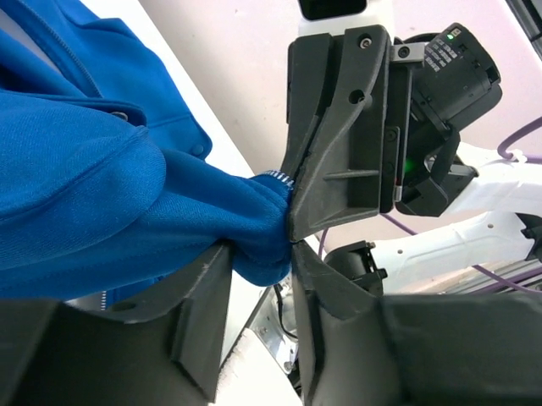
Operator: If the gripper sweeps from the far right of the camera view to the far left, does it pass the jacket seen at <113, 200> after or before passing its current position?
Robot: after
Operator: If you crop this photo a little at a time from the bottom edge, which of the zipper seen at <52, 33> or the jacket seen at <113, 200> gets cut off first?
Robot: the jacket
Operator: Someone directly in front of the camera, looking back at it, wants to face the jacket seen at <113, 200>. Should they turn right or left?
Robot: right
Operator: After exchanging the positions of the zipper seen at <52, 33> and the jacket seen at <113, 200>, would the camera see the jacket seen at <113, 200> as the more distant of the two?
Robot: yes
